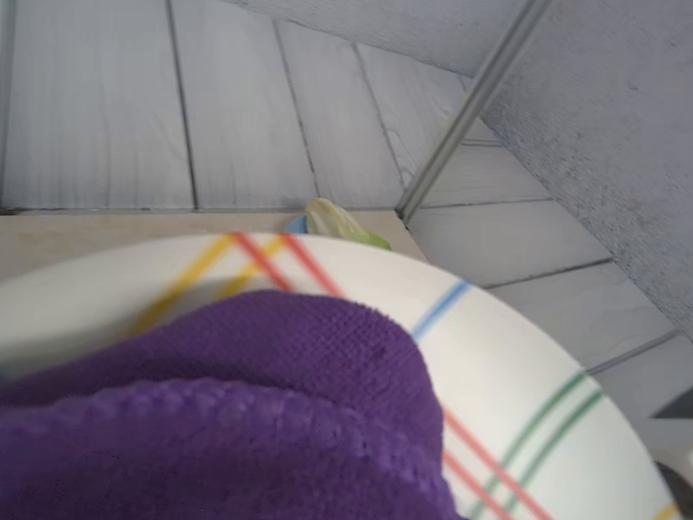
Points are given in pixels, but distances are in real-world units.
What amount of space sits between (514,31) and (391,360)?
2.478 feet

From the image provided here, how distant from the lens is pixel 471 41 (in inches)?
27.73

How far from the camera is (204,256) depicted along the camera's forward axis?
90 millimetres

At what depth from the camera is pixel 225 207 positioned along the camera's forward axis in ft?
2.12

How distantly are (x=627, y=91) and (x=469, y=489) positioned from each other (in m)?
0.67

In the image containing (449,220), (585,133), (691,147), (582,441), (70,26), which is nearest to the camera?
(582,441)

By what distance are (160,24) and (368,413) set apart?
519 mm

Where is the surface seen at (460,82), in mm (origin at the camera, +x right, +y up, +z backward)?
(192, 274, -766)

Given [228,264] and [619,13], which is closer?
[228,264]

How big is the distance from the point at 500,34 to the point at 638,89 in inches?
8.23

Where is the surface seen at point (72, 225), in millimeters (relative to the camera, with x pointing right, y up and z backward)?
(-315, 34, -482)

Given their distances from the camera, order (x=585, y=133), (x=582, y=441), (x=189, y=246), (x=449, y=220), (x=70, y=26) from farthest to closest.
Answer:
(x=449, y=220)
(x=585, y=133)
(x=70, y=26)
(x=582, y=441)
(x=189, y=246)

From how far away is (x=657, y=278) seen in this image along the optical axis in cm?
61.3

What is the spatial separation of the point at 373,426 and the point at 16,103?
20.48 inches

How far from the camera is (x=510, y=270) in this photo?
26.46 inches

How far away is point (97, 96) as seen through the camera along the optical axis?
18.49 inches

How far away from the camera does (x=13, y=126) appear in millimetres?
437

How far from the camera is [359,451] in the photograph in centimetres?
6.1

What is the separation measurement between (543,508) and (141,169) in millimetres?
560

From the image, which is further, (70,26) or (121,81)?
(121,81)

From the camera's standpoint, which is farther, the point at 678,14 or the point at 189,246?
the point at 678,14

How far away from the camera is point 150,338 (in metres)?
0.07

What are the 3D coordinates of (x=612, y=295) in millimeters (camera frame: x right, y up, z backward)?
(370, -51, -611)
